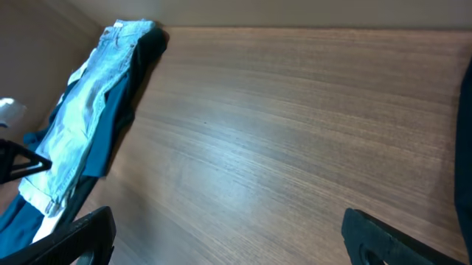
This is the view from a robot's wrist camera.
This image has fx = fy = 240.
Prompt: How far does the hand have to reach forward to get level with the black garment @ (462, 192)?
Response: 10.7 centimeters.

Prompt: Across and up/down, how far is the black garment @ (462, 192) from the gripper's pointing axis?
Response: Right: 21.2 centimeters, then down: 7.2 centimeters.

